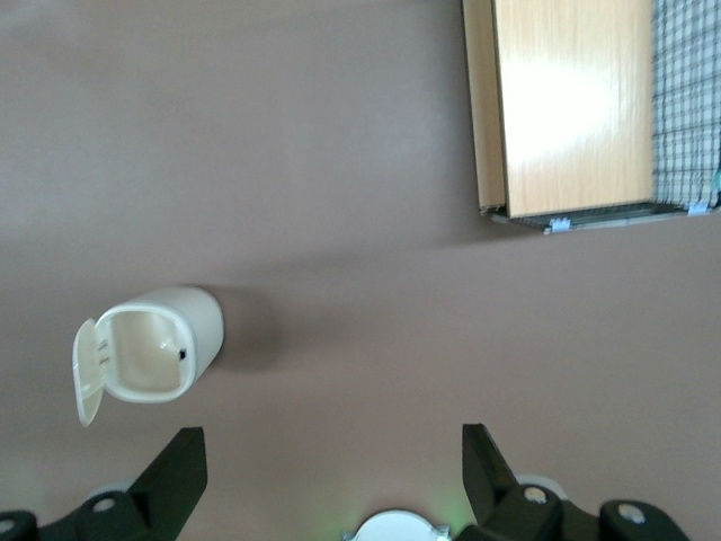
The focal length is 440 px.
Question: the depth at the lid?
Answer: That's 52.4 cm.

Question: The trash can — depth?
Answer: Roughly 57.9 cm.

